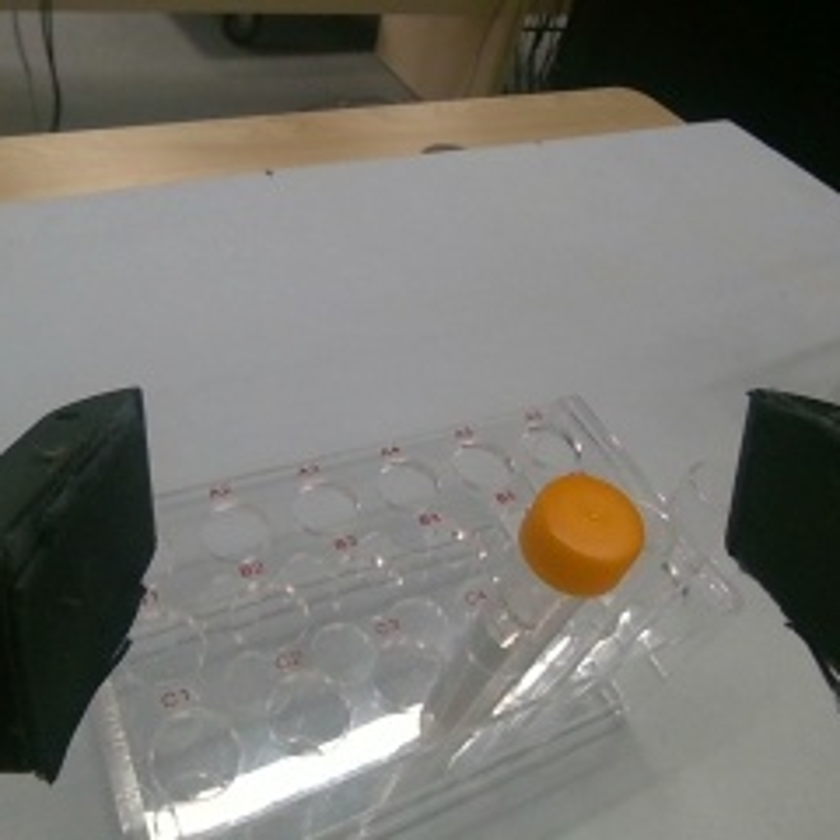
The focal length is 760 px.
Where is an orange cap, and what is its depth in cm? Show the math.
Position in the image: (582, 523)
Opposite edges: (529, 509), (633, 561)
Apparent span = sqrt((633 - 529)^2 + (561 - 509)^2) = 116 px
Real span ≈ 2.0 cm
Depth = focal length * real span / apparent span = 760 * 2.0 / 116 = 13.1 cm
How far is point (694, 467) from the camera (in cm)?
32.5
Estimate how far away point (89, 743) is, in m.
0.209
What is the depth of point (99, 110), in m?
1.782
